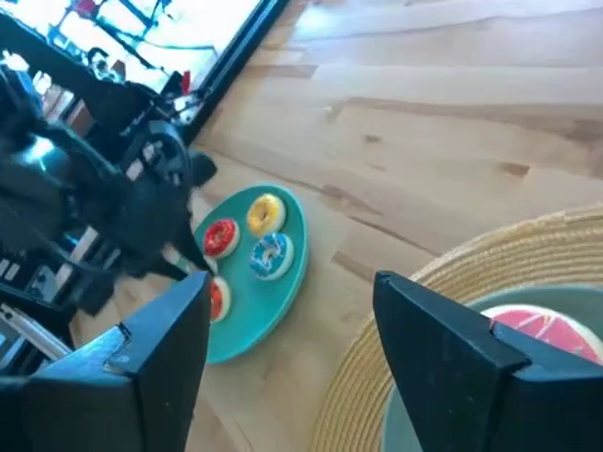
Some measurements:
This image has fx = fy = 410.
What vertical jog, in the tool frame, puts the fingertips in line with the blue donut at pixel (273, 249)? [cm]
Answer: 10.8 down
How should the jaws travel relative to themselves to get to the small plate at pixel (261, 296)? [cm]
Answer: 1.1 left, 15.2 down, 25.5 forward
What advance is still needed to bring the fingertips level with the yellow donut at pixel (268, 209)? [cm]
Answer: 31.5
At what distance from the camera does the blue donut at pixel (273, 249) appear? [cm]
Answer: 40.2
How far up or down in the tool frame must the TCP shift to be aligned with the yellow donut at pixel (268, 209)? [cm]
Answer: 8.1 down
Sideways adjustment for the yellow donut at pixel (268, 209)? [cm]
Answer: 0.5 left
